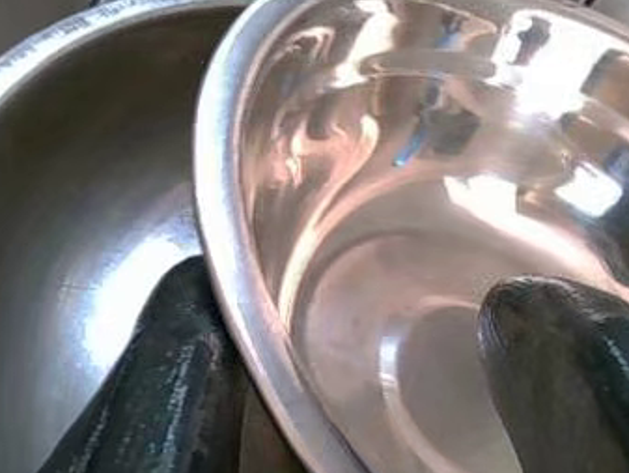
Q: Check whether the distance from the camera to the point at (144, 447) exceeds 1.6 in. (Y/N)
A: Y
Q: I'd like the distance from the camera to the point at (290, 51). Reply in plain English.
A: Looking through the camera, the point at (290, 51) is about 4.9 in away.
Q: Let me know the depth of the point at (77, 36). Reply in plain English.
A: From where the picture was taken, the point at (77, 36) is about 5.1 in away.
